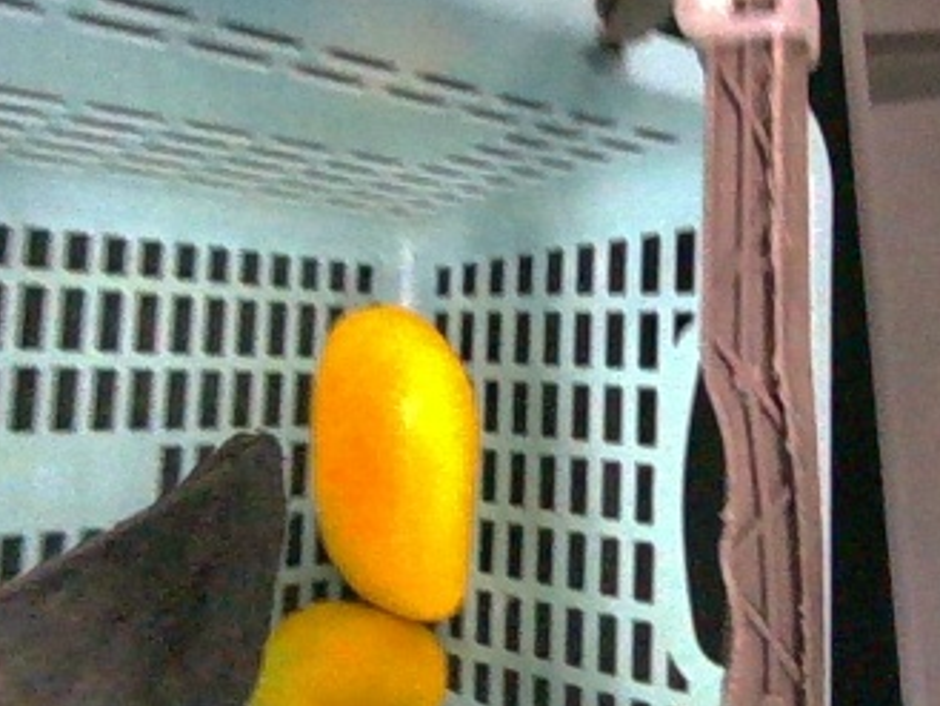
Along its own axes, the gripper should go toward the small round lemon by 0.082 metres left and 0.283 metres down.
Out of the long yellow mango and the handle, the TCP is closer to the handle.
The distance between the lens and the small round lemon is 0.415 metres.
